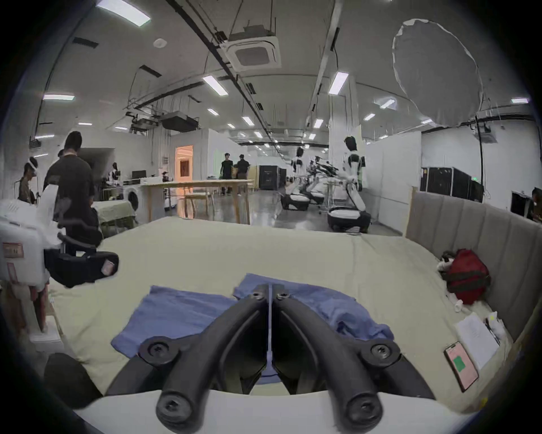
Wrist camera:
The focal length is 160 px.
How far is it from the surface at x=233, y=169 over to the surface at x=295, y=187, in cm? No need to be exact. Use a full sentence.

The estimated distance from the surface at x=295, y=187 to the surface at x=233, y=169 is 323 centimetres.

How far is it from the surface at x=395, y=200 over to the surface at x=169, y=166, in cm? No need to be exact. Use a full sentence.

The estimated distance from the surface at x=169, y=166 to the surface at x=395, y=200 is 876 centimetres.

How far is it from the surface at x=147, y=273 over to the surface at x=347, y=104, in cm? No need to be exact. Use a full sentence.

The estimated distance from the surface at x=347, y=104 to the surface at x=147, y=273 is 682 centimetres.

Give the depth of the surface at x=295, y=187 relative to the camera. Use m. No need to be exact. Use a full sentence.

The distance between the lens and the surface at x=295, y=187 is 3.83 metres.

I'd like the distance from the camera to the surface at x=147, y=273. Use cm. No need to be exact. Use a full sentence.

The depth of the surface at x=147, y=273 is 45 centimetres.

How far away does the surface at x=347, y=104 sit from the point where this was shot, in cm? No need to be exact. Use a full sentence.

The z-distance from the camera to the surface at x=347, y=104 is 453 centimetres.

